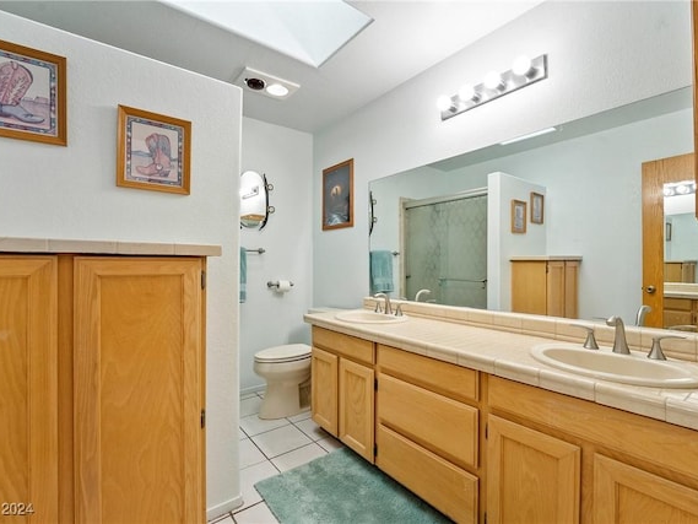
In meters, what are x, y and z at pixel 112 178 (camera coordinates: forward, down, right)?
(1.27, -0.31, -0.89)

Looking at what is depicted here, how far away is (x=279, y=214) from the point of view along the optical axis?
3.16 meters

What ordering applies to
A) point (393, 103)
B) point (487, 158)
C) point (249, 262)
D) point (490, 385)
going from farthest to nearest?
1. point (249, 262)
2. point (393, 103)
3. point (487, 158)
4. point (490, 385)

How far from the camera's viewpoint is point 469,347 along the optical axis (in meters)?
1.40

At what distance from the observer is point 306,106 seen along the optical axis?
2.74 metres

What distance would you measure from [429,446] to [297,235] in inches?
89.7

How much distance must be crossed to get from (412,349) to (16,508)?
52.6 inches

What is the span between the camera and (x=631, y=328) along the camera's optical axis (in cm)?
136

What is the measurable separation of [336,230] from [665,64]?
228 cm

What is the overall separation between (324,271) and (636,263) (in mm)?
2319

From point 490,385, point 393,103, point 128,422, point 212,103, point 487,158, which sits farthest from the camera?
point 393,103

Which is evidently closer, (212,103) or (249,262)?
(212,103)

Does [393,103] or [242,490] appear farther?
[393,103]

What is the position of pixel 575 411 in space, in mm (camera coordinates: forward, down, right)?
(1006, 462, 702)

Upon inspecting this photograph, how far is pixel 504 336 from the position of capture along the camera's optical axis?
1.63 meters

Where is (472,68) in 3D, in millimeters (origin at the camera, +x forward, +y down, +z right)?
(1928, -1139, 731)

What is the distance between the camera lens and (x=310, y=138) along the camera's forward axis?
3.35 meters

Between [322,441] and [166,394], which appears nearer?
[166,394]

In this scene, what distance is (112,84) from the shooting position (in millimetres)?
1254

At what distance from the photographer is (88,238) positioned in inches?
48.7

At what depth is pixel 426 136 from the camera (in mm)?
2225

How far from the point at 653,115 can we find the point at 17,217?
241cm

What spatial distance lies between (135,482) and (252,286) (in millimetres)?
2049
